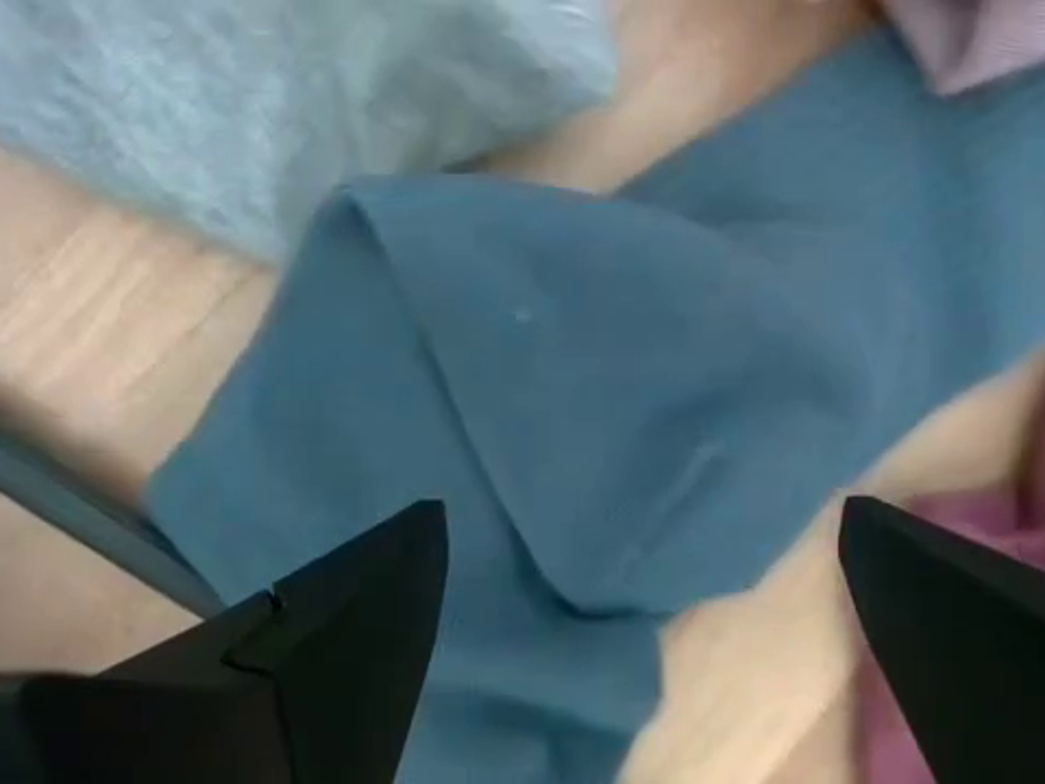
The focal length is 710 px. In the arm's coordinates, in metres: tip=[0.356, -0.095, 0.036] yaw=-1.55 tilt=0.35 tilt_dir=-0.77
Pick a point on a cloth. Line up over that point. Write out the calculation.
Cloth: pixel (212, 107)
Where the gripper would land: (592, 483)
Offset right in the image ≈ -0.063 m
Offset up in the image ≈ 0.063 m
Image right, in the arm's axes = (cos(yaw), sin(yaw)) = (cos(-1.55), sin(-1.55)) = (0.021, -1.000)
Image up, in the arm's axes = (-sin(yaw), cos(yaw)) = (1.000, 0.021)
Move = offset right × image right + offset up × image up = -0.063 × (0.021, -1.000) + 0.063 × (1.000, 0.021) = (0.062, 0.064) m
New position = tip + move = (0.356, -0.095) + (0.062, 0.064) = (0.418, -0.031) m
Distance to move = √(0.062² + 0.064²) = 0.089 m
Lined up before the move (within 0.02 m)? 0.089 ≥ 0.02, so no
